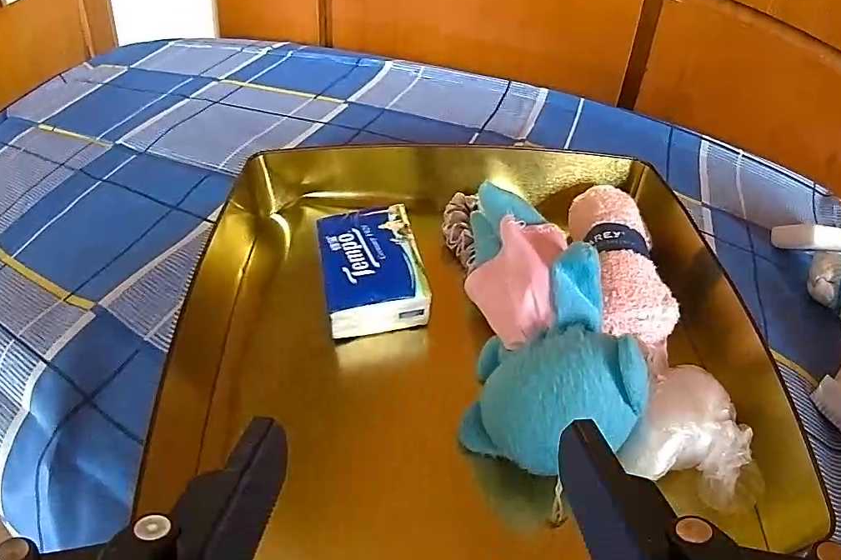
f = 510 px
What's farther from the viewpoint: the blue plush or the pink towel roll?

the pink towel roll

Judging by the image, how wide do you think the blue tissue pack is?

5.1 cm

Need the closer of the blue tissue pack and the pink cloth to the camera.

the pink cloth

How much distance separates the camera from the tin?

20.8 cm

